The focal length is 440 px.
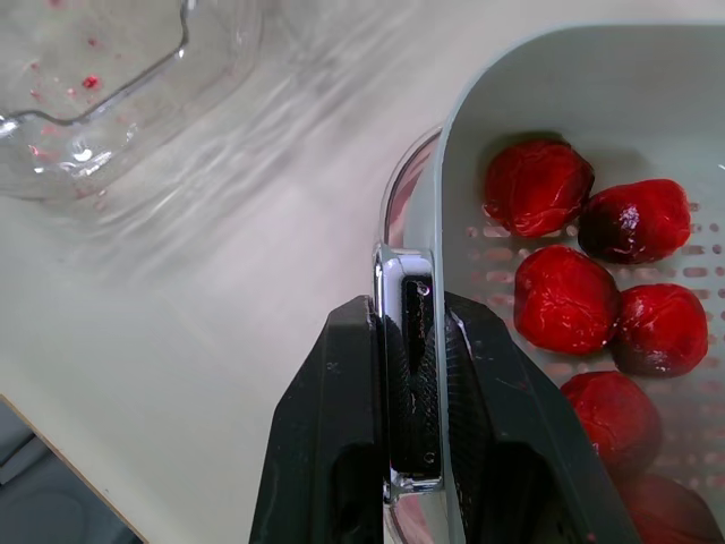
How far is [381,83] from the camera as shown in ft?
0.719

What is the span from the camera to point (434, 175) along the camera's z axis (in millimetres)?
79

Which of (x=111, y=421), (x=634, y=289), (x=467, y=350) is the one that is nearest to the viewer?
(x=467, y=350)

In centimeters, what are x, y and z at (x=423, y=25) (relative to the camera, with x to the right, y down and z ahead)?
(3.1, -12.5, 22.4)

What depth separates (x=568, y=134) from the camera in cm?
13.9

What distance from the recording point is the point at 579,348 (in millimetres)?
136

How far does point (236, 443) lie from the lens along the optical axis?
195 millimetres

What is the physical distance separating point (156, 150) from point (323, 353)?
0.178 m

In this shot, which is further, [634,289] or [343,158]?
[343,158]

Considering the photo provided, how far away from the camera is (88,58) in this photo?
0.685ft

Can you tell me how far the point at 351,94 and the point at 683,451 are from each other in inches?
7.73

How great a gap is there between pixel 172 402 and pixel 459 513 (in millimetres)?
163

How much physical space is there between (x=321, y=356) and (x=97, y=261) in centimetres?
17.3

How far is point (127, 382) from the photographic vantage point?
0.641ft

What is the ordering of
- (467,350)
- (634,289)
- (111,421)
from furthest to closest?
1. (111,421)
2. (634,289)
3. (467,350)

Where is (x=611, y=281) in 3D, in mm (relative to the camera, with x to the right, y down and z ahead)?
(78, 3, 139)

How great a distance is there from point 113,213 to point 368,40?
14.7cm

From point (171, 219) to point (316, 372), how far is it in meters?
0.163

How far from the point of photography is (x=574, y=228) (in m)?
0.147

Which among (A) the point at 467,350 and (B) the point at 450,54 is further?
(B) the point at 450,54

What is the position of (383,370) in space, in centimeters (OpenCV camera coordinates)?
(0.4, 1.6, 7.5)

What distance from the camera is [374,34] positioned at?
8.72 inches

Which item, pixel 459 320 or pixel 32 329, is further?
pixel 32 329
